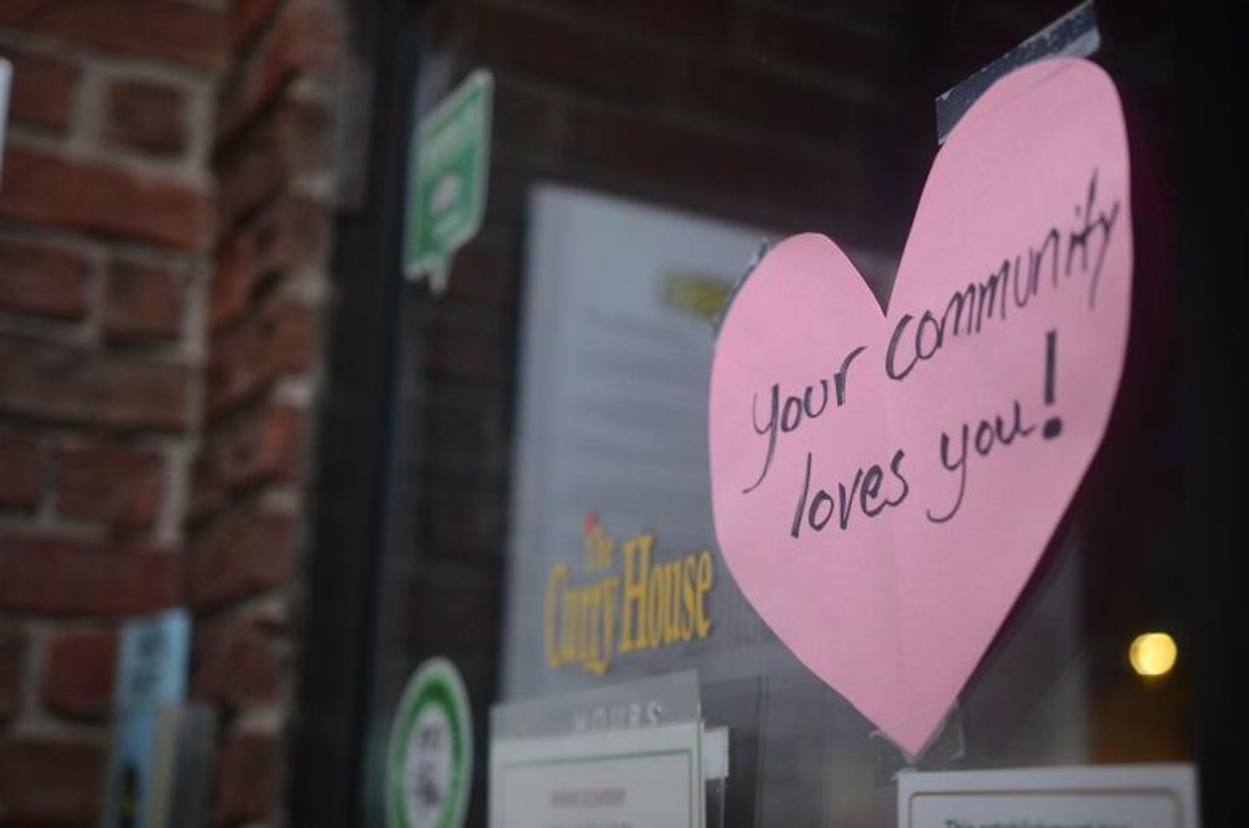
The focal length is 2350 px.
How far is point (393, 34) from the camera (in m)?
1.52
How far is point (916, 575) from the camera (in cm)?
91.2
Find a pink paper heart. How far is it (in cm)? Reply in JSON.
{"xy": [892, 410], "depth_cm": 93.4}
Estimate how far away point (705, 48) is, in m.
1.19
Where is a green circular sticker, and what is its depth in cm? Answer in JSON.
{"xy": [429, 751], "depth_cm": 127.5}
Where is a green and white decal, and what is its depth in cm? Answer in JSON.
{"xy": [447, 180], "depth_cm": 138.8}
